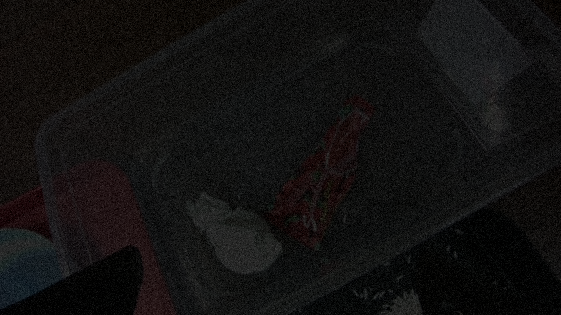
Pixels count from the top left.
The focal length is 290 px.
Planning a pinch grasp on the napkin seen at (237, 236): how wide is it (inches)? My estimate is 1.7 in.
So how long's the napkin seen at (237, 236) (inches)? Estimated 3.1 in.
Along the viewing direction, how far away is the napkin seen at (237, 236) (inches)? Looks like 8.4 in.
